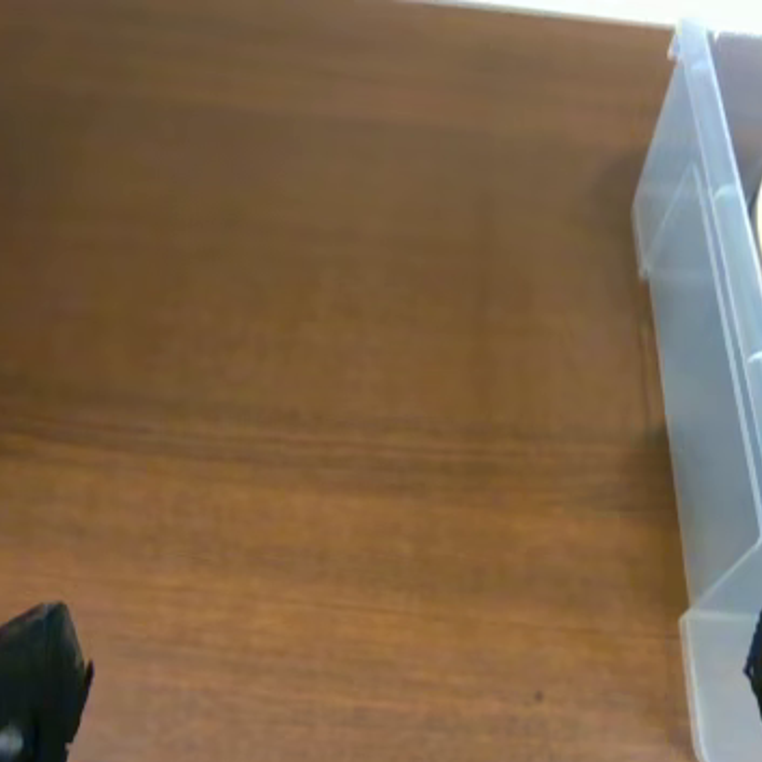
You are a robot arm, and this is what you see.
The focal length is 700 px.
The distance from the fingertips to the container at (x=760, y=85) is 40 centimetres.
